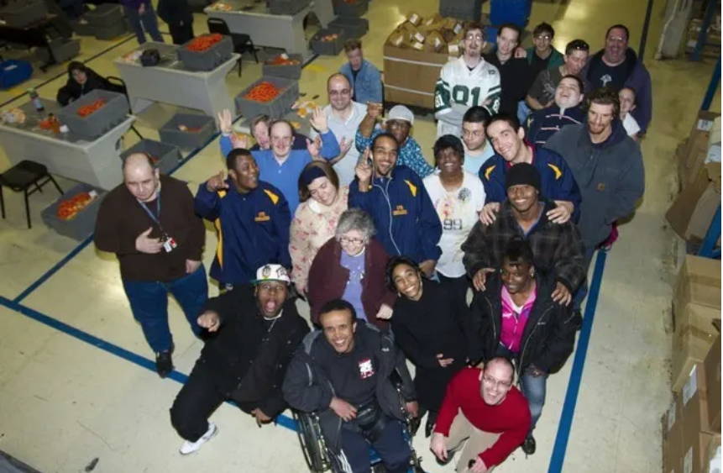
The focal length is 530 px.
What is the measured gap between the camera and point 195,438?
3.80 meters

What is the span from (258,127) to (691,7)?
7.71 metres

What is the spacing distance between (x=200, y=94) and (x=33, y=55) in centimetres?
515

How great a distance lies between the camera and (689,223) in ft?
16.2

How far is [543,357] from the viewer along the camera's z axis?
320 cm

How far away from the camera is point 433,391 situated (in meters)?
3.61

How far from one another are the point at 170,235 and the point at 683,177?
5.26m

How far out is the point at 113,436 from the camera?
402cm

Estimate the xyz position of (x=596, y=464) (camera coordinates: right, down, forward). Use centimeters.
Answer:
(161, 156, 362)

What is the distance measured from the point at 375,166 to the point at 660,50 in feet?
23.1

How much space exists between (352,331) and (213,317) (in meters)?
0.92

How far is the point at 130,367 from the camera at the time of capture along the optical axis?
4500mm

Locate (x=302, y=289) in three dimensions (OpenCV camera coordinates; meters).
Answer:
(-0.46, 0.42, 4.14)

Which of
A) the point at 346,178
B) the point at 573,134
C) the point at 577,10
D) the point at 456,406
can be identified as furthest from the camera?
the point at 577,10

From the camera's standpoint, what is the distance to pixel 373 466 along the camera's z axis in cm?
338

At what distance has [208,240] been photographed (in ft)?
18.5

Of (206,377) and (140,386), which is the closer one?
(206,377)

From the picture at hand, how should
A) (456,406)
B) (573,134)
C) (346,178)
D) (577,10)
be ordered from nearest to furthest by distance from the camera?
(456,406) < (573,134) < (346,178) < (577,10)

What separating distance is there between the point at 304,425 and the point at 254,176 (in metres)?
1.69

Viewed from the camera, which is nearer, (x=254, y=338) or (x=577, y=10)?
(x=254, y=338)

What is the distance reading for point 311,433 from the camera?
3.21 metres

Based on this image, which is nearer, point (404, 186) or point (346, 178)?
point (404, 186)

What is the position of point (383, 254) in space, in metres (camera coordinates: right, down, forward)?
(0.14, 0.12, 3.49)
